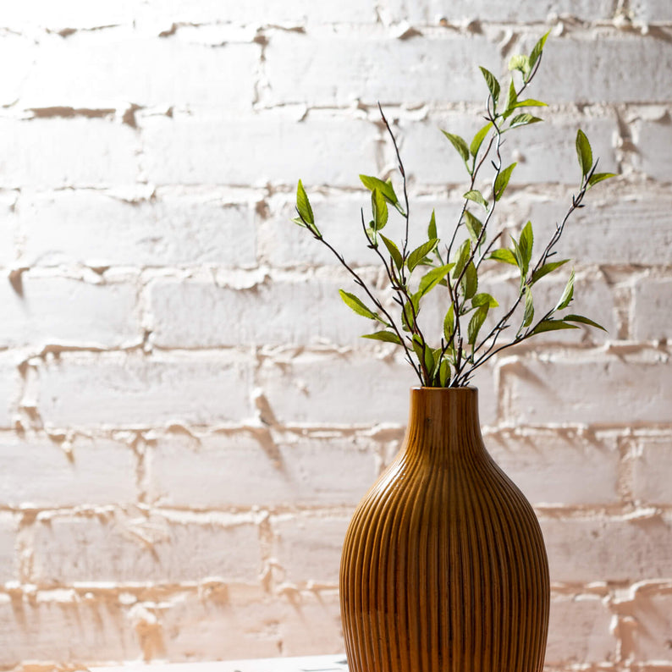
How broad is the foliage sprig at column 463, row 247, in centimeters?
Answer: 25.0 centimeters.
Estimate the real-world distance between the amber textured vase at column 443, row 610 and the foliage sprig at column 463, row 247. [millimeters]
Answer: 263 millimeters.
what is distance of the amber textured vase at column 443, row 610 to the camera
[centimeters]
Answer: 106.9 centimeters.
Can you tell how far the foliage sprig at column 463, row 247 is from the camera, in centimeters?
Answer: 112.2 centimeters.
